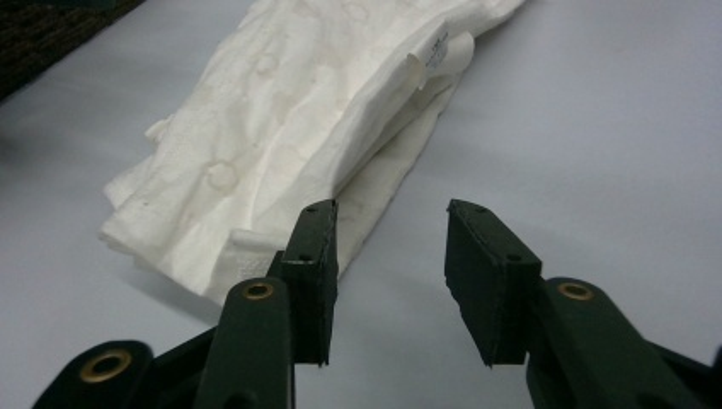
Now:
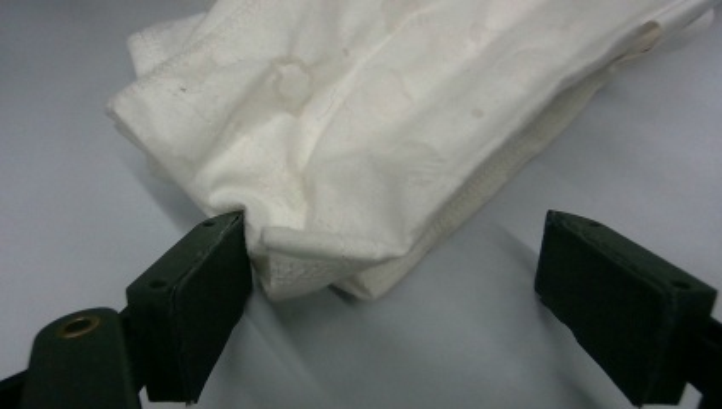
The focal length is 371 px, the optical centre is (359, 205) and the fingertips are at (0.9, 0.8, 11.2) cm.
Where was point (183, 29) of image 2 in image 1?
[141, 169]
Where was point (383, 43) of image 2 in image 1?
[280, 132]
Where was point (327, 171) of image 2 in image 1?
[260, 224]
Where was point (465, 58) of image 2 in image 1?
[335, 122]
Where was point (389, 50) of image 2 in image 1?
[284, 135]
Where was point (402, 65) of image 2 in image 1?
[295, 141]
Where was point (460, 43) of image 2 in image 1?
[331, 115]
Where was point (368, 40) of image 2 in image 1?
[269, 133]
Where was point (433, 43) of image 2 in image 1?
[312, 121]
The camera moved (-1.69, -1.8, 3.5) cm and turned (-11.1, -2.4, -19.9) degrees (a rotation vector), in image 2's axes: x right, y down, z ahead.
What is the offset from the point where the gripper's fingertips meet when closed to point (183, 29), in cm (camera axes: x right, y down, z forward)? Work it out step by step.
Match in image 1: (141, 169)
Lens distortion: small
Corrected for the turn = (141, 169) rotated by (11.1, 2.4, 19.9) degrees = (188, 24)
Disparity in x = 188 - 183 = 5 px, too small to triangulate
Depth by eye ≈ 11.1 cm
Right of the camera = (x - centre x) × depth / focal length = (183 - 359) × 11.1 / 371 = -5.3 cm
Down from the camera = (y - centre y) × depth / focal length = (29 - 205) × 11.1 / 371 = -5.3 cm
From the fingertips = (right, down, depth) - fingertips = (-5.3, -5.3, 11.1) - (0.9, 0.8, 11.2) = (-6.2, -6.1, -0.1) cm
Between the fingers? no
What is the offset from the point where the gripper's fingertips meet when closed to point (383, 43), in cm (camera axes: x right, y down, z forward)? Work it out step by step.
Match in image 1: (280, 132)
Lens distortion: small
Corrected for the turn = (280, 132) rotated by (11.1, 2.4, 19.9) degrees = (335, 34)
Disparity in x = 335 - 383 = -48 px
Pixels from centre = 335 - 359 = -24 px
Depth = (focal length × move right - pixels from centre × move ahead) / disparity = (371 × (-1.69) - (-24) × 3.5) / (-48) = (-626.99 - (-84)) / (-48) = -542.99 / (-48) = 11.3 cm
Right of the camera = (x - centre x) × depth / focal length = (383 - 359) × 11.3 / 371 = 0.7 cm
Down from the camera = (y - centre y) × depth / focal length = (43 - 205) × 11.3 / 371 = -4.9 cm
From the fingertips = (right, down, depth) - fingertips = (0.7, -4.9, 11.3) - (0.9, 0.8, 11.2) = (-0.2, -5.7, 0.1) cm
Between the fingers? no
